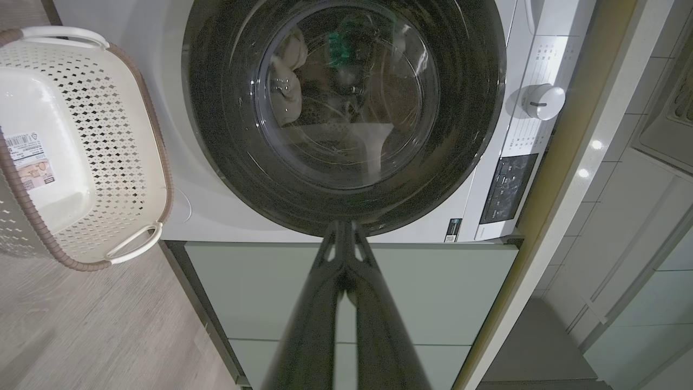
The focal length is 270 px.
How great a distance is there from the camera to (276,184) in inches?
18.51

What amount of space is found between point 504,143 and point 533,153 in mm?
66

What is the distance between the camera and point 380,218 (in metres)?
0.495

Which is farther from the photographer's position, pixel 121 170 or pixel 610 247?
pixel 610 247

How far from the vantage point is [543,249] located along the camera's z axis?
21.50 inches

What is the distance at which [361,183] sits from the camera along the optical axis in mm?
508

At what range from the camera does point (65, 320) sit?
0.415 meters

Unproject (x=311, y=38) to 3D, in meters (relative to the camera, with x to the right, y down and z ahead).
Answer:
(-0.057, -0.247, 0.431)

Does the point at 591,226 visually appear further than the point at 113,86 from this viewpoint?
Yes

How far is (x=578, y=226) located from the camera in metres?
1.117

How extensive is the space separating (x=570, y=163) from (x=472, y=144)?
0.201 m

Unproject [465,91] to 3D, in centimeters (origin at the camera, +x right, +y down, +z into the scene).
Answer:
(18.7, -15.1, 40.8)

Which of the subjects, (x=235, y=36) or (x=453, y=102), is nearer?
(x=235, y=36)

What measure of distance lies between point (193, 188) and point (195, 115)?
176 mm

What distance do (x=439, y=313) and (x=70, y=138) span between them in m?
0.869

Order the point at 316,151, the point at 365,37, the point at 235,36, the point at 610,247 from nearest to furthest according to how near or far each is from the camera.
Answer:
the point at 235,36
the point at 365,37
the point at 316,151
the point at 610,247

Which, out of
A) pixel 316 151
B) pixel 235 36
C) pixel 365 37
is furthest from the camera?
pixel 316 151

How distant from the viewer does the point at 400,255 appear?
587 millimetres

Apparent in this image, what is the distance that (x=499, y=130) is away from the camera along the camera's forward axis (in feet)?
1.434

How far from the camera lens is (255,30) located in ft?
1.204

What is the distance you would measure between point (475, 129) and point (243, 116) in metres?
0.371

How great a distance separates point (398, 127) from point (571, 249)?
1.255 meters

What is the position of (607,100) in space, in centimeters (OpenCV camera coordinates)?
(41.2, -14.0, 39.5)
